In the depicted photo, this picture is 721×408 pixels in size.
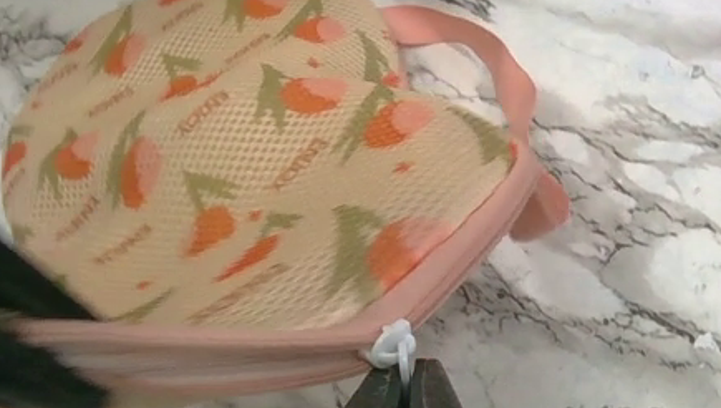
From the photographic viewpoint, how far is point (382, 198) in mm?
179

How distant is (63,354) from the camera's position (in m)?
0.130

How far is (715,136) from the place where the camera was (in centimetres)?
31.4

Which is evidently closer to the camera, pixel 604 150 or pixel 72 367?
pixel 72 367

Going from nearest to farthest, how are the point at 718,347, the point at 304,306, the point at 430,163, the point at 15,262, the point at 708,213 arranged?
the point at 15,262, the point at 304,306, the point at 430,163, the point at 718,347, the point at 708,213

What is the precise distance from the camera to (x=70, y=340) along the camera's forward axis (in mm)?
128

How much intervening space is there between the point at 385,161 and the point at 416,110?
2.7 centimetres

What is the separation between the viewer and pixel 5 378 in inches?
4.82

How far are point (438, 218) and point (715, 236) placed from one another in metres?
0.185

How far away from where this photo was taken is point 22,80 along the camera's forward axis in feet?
1.312

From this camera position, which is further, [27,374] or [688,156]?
[688,156]

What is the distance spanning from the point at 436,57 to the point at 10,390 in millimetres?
276

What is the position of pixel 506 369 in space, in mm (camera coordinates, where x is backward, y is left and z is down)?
(-282, -59, 67)

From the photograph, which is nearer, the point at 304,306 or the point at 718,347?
the point at 304,306

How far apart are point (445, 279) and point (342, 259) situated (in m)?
0.024

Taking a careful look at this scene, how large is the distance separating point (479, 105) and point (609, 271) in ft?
0.334

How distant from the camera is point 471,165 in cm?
18.2

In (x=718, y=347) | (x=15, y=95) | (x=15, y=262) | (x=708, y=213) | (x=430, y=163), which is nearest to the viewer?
(x=15, y=262)

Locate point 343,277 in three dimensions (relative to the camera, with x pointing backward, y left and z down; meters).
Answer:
(-0.152, 0.003, 0.016)

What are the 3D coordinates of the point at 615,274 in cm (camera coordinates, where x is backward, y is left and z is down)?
(-29.2, -10.8, 2.9)

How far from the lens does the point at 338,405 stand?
0.288m

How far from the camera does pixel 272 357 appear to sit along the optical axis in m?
0.133

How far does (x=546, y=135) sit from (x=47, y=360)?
252 mm
